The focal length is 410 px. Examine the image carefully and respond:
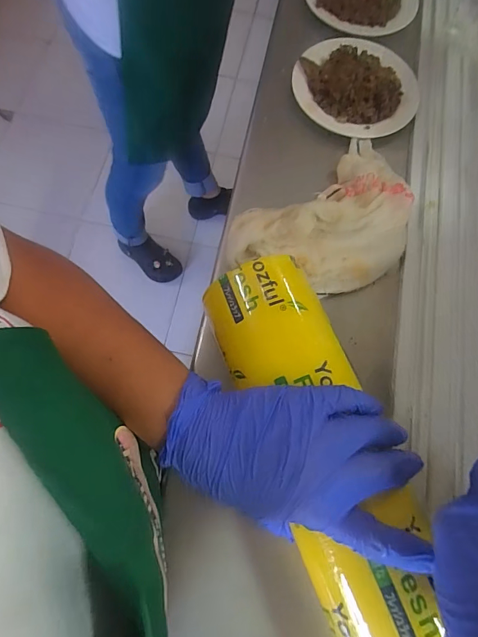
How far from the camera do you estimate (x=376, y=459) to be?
246mm

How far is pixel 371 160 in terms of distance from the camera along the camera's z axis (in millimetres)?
453

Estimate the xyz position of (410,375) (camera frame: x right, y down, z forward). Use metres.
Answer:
(0.160, 0.053, 0.381)

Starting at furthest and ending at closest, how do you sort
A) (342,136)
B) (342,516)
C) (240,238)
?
1. (342,136)
2. (240,238)
3. (342,516)

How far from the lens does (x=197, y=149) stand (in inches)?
44.70

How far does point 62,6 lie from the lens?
1.993 feet

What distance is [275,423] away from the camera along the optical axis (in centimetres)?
25.5

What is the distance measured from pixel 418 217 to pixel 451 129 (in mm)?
157

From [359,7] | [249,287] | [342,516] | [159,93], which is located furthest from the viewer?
[159,93]

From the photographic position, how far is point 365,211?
40.5cm

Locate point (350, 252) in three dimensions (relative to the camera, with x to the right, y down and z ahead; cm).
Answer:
(10.9, -6.5, 39.7)

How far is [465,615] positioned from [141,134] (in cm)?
98.7

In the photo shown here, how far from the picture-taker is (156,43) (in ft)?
2.21

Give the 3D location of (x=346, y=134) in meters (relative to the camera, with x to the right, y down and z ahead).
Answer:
(0.123, -0.209, 0.461)

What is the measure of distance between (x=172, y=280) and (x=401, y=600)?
1.18m

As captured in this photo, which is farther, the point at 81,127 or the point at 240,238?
the point at 81,127

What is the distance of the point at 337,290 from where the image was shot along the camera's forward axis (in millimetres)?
398

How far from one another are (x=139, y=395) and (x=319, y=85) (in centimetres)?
40.9

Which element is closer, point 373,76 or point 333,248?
point 333,248

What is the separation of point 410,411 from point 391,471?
137 millimetres

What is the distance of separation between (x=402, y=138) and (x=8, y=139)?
1.76m

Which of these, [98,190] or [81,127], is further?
[81,127]

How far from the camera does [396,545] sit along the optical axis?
23.1cm
